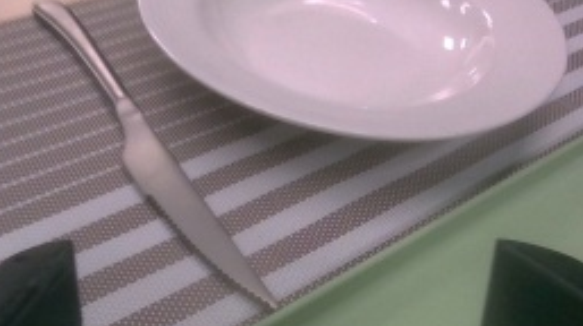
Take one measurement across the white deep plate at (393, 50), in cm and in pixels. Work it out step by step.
Real span ≈ 18.7 cm
Edge pixels: (164, 50), (563, 50)
Span in the image = 563 - 164 = 399 px
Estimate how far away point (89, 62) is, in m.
0.250
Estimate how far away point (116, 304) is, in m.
0.172
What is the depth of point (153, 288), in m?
0.177
